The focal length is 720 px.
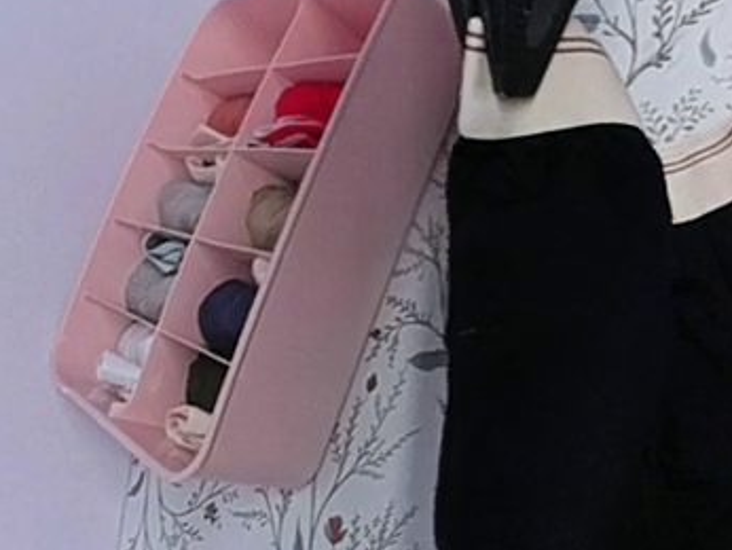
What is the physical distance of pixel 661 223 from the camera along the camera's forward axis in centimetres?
18.7

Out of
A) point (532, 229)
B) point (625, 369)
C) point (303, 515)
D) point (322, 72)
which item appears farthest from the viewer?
point (322, 72)

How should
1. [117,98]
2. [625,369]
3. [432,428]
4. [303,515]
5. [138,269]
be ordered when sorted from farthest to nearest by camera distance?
[117,98]
[138,269]
[303,515]
[432,428]
[625,369]

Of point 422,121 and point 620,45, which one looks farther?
point 422,121

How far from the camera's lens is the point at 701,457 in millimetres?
230

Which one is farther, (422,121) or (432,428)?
(422,121)

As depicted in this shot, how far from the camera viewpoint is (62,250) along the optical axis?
0.508 m

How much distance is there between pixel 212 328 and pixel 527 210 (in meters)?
0.254

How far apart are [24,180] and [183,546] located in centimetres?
28.0

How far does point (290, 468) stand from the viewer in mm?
365

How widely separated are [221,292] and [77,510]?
21.8 cm

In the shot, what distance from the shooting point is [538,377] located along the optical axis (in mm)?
179

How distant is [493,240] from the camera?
19.8 centimetres

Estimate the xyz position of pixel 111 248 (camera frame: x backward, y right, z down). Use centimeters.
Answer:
(-50.9, -18.7, -1.9)

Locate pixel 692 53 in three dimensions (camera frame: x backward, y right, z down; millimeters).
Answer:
(-312, 156, -108)

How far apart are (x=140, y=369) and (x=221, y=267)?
9.1cm

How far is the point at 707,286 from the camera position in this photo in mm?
266

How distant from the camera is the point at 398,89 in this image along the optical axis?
372mm

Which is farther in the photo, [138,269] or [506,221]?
[138,269]

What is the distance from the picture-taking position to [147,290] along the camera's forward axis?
0.495 metres

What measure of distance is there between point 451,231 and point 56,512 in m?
0.409

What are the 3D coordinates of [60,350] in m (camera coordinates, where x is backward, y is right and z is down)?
(-0.486, -0.220, 0.053)
